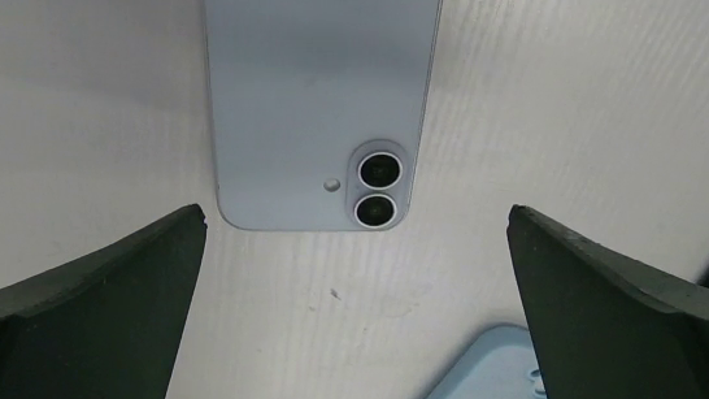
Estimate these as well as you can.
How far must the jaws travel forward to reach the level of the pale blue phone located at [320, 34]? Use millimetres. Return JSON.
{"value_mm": 49}
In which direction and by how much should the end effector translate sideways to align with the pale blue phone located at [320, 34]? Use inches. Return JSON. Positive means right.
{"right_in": -0.4}
